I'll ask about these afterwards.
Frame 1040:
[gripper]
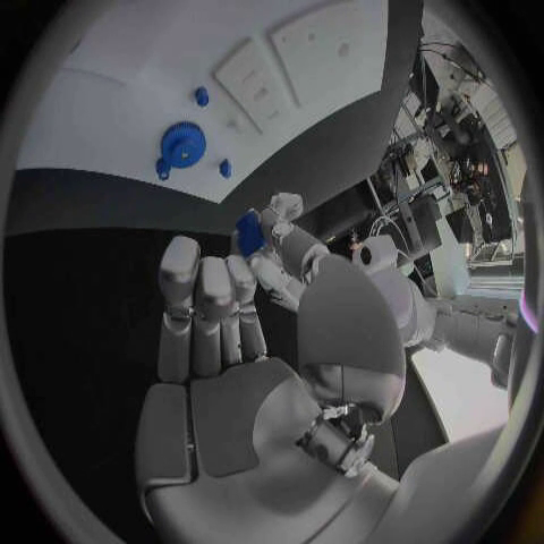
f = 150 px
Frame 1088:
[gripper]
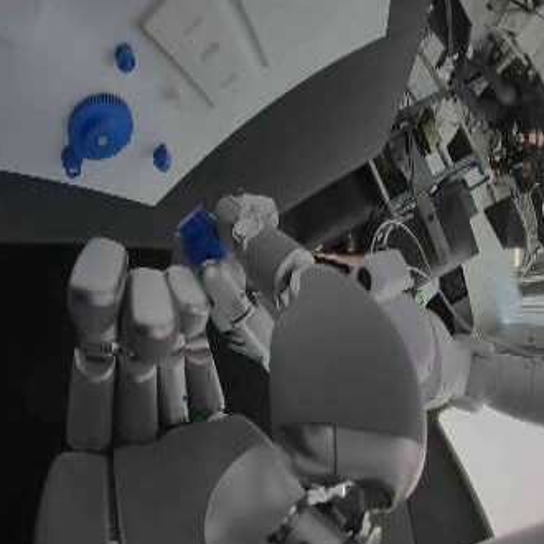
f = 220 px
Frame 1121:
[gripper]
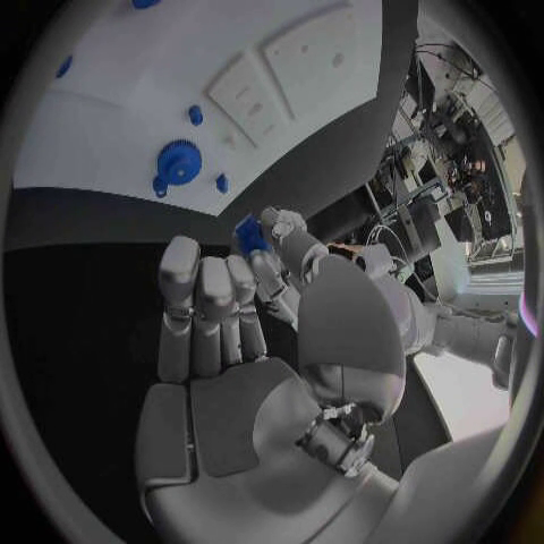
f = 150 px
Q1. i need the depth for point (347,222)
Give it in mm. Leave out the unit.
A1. 1293

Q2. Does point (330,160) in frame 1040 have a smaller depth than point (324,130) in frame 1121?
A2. No.

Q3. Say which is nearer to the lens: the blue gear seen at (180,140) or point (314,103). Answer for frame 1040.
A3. blue gear seen at (180,140)

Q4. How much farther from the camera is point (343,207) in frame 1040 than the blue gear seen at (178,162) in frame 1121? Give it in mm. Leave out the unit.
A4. 1128

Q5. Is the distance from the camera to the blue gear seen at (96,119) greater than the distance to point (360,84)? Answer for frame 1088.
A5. No.

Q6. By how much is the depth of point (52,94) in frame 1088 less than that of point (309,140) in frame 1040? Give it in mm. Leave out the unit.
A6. 167

